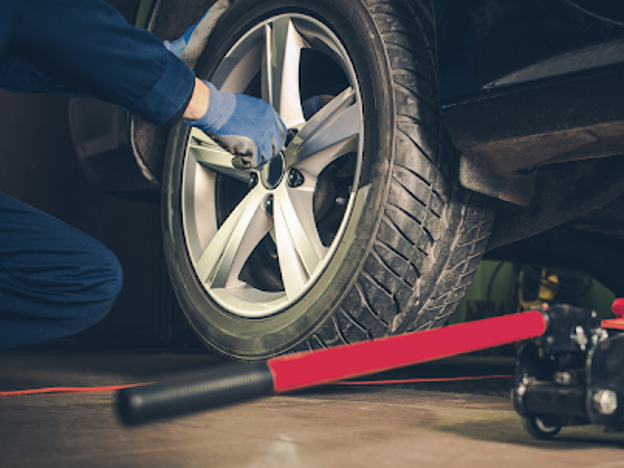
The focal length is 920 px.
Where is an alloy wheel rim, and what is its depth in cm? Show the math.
Location: (287, 185)
Endpoints: (243, 315), (312, 17)
Size in pixels = √((312 − 243)² + (315 − 17)²) = 306 px
Physical size ≈ 48.8 cm
Distance from the camera = focal length × physical size ÷ size in pixels = 920 × 48.8 ÷ 306 = 146.7 cm
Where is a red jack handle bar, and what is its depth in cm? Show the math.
Location: (318, 366)
Endpoints: (120, 406), (547, 320)
Size in pixels = √((547 − 120)² + (406 − 320)²) = 436 px
Physical size ≈ 37.5 cm
Distance from the camera = focal length × physical size ÷ size in pixels = 920 × 37.5 ÷ 436 = 79.1 cm
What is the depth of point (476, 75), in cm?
115.1
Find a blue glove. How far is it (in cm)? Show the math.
Location: (242, 126)
Endpoints: (208, 106), (282, 147)
Size in pixels = √((282 − 208)² + (147 − 106)²) = 85 px
Physical size ≈ 11.3 cm
Distance from the camera = focal length × physical size ÷ size in pixels = 920 × 11.3 ÷ 85 = 122.3 cm
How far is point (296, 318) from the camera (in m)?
1.311
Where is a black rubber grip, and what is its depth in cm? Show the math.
Location: (195, 392)
Endpoints: (118, 408), (271, 375)
Size in pixels = √((271 − 118)² + (408 − 375)²) = 157 px
Physical size ≈ 12.6 cm
Distance from the camera = focal length × physical size ÷ size in pixels = 920 × 12.6 ÷ 157 = 73.8 cm
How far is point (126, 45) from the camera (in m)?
1.027
